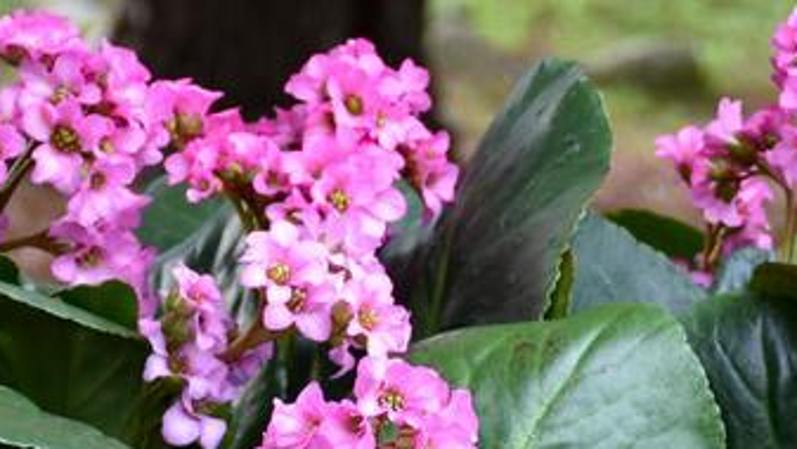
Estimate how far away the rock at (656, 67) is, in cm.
675.0
